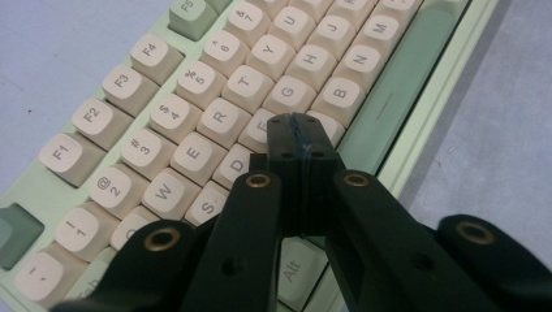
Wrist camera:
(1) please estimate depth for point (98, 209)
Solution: The depth is 11.0 cm.
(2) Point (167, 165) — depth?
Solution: Depth: 11.7 cm.
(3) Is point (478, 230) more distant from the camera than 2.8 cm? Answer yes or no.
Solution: yes
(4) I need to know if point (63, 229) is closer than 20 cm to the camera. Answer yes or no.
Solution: yes
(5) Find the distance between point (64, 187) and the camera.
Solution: 11.8 cm or so.
